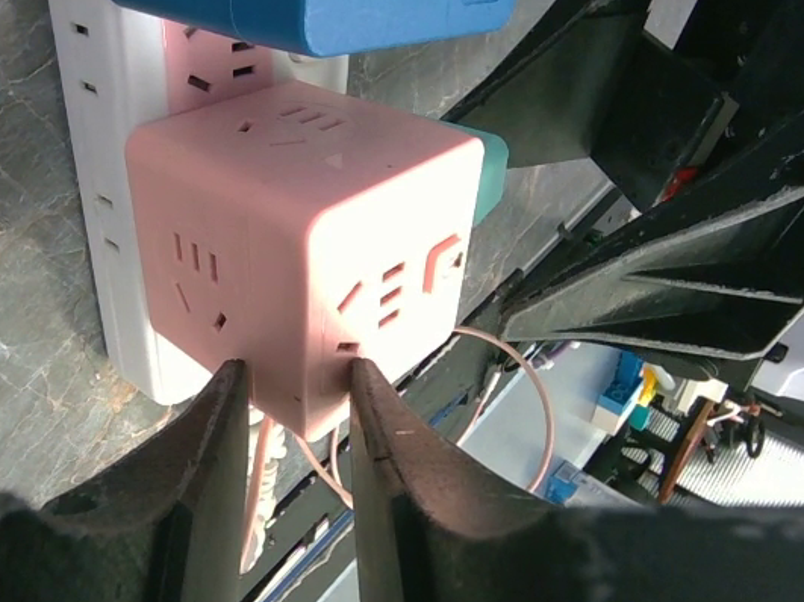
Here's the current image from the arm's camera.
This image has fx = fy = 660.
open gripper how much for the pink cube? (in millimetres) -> around 80 millimeters
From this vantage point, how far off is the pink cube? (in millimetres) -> around 124 millimeters
